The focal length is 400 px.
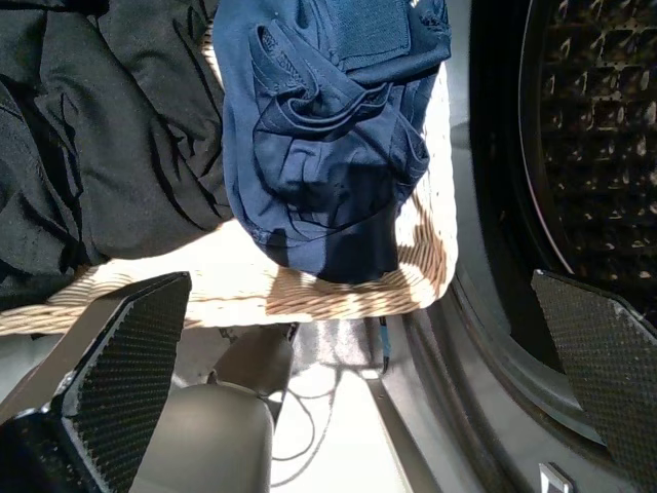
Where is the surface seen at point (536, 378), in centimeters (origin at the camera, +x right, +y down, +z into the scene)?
(9.1, 5.8, 17.4)

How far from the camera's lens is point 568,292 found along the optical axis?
3.70 inches

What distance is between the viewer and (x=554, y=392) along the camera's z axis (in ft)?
0.527

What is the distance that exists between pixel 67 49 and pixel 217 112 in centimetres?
9.9

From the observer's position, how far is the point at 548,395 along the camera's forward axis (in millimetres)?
164

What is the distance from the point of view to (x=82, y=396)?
0.061m

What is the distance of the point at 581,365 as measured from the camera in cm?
9.0

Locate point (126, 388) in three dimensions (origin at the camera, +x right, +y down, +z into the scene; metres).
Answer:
(-0.037, 0.026, 0.073)

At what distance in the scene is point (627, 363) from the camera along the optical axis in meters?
0.077

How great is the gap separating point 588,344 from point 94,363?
98mm

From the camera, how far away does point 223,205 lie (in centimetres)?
30.1

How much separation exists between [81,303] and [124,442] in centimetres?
21.8

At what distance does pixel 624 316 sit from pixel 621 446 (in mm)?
27

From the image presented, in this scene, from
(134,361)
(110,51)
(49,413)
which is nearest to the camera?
(49,413)

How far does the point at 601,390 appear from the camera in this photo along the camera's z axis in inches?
3.34

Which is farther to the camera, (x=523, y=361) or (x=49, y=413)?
(x=523, y=361)

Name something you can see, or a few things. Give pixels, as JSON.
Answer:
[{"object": "navy garment", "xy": [317, 154]}]
